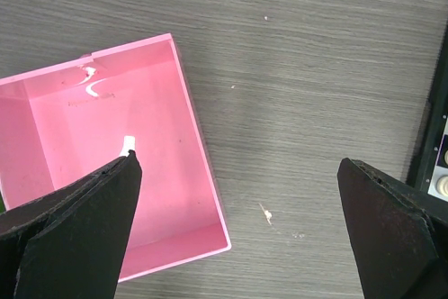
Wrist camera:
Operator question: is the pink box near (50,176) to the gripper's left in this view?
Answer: yes
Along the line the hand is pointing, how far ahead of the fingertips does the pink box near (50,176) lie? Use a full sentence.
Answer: The gripper's remaining advance to be level with the pink box near (50,176) is 3.5 inches.
